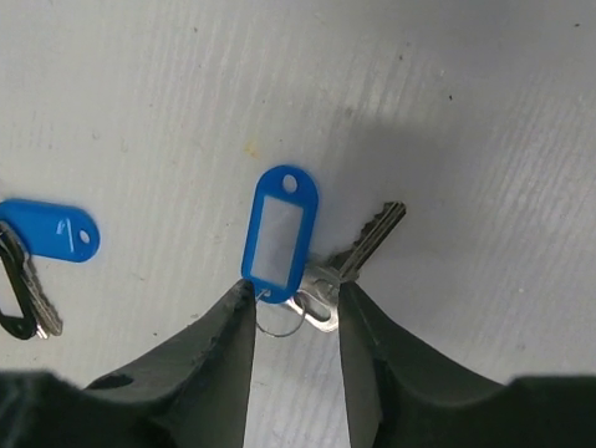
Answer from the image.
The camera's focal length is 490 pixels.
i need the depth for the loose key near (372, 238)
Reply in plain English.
Maybe 15.5 cm.
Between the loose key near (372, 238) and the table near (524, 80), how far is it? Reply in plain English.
Roughly 6.3 cm in a straight line.
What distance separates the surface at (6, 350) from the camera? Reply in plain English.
Looks like 21.9 cm.
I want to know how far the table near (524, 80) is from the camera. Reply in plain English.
Maybe 13.4 cm.
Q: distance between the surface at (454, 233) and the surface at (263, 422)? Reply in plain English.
I'd say 10.6 cm.
